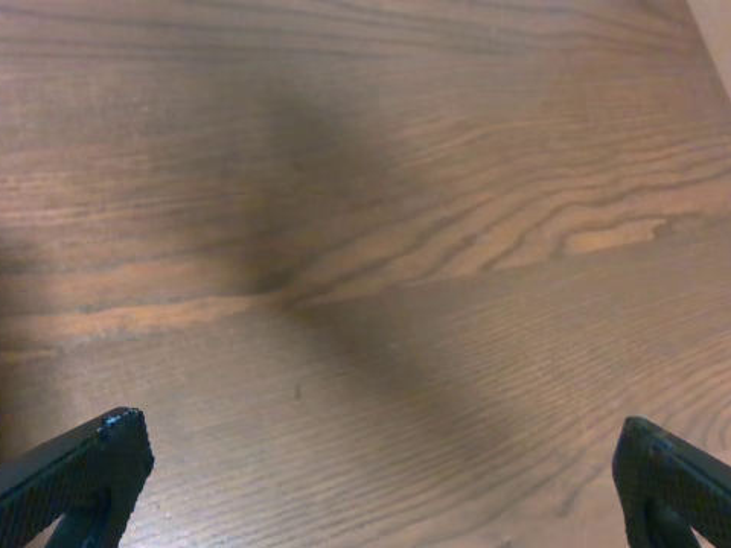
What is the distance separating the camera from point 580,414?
36.3 centimetres

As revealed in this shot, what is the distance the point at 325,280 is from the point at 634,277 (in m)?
0.267

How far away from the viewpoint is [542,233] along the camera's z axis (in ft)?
1.312

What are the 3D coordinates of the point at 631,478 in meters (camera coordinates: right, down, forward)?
(0.049, 0.037, 0.089)

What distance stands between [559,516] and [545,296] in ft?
0.517

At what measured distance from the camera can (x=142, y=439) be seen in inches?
3.79

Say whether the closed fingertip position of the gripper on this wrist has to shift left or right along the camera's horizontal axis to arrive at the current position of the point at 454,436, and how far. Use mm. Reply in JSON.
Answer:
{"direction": "right", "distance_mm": 59}

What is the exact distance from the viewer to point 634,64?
49.2cm

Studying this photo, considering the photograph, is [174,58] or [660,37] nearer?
[174,58]

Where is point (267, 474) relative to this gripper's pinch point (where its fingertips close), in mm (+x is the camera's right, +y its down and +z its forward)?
(-60, 84, 200)

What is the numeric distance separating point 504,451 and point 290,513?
0.150 meters

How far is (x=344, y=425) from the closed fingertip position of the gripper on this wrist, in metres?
0.229

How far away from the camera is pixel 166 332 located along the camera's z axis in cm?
30.1

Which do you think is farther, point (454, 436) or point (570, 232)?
point (570, 232)

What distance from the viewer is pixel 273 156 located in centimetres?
35.3

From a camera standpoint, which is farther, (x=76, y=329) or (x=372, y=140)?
(x=372, y=140)

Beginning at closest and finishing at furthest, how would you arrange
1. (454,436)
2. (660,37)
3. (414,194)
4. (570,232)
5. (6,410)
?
(6,410), (454,436), (414,194), (570,232), (660,37)

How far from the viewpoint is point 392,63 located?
1.330 feet

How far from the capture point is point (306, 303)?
12.99 inches

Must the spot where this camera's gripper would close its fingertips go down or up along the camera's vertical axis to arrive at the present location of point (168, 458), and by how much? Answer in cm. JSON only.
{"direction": "down", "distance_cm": 7.1}

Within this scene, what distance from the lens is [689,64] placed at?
517 millimetres

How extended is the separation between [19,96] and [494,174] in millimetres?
339

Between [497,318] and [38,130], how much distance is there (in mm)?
333

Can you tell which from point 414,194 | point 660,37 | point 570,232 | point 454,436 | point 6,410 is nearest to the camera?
point 6,410

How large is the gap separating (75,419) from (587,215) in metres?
0.401

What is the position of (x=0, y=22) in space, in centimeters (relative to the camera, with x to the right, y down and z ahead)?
(-23.9, -16.5, 32.5)

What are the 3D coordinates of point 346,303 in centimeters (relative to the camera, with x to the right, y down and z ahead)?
(-1.3, 2.0, 33.8)
